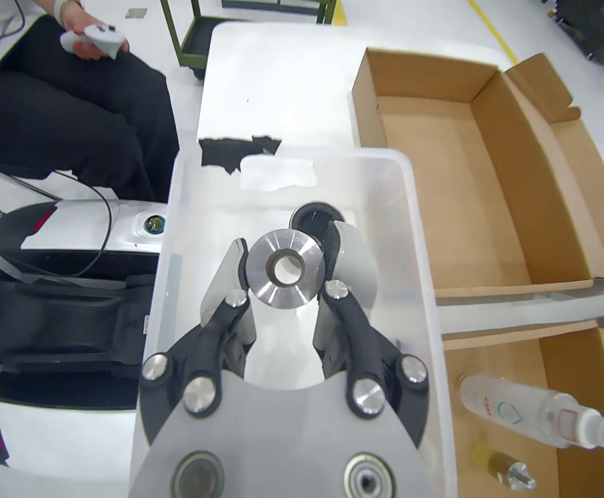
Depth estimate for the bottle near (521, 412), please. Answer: About 15.3 centimetres from the camera.
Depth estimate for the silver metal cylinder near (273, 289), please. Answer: About 10.6 centimetres from the camera.
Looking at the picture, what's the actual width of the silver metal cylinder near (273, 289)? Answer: My estimate is 3.8 centimetres.
